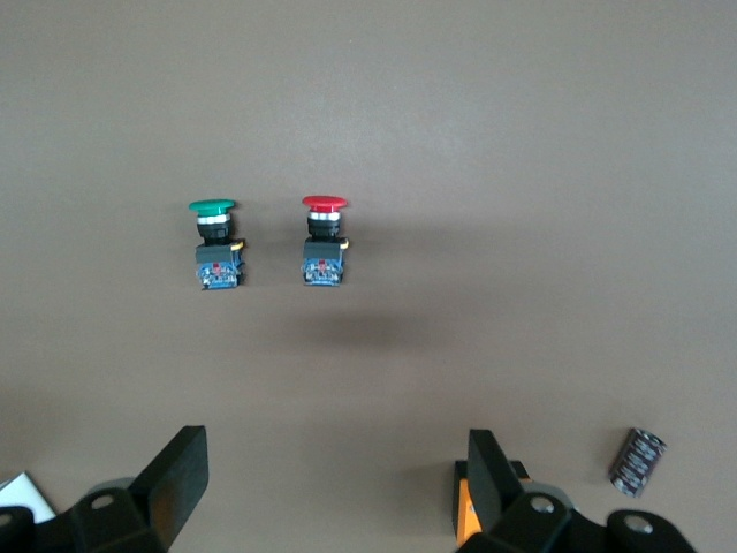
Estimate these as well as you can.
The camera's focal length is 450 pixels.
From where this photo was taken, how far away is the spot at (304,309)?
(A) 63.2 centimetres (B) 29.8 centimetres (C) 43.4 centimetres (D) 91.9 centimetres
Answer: (C)
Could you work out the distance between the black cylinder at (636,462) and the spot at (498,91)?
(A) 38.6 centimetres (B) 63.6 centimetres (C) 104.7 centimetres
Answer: (A)
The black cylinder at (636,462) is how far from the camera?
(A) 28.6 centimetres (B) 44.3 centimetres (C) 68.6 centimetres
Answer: (B)
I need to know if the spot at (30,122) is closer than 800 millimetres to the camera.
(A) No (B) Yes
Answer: (B)
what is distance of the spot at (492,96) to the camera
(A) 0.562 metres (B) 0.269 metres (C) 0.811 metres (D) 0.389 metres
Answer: (D)
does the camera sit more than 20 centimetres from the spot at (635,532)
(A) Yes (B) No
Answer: (B)
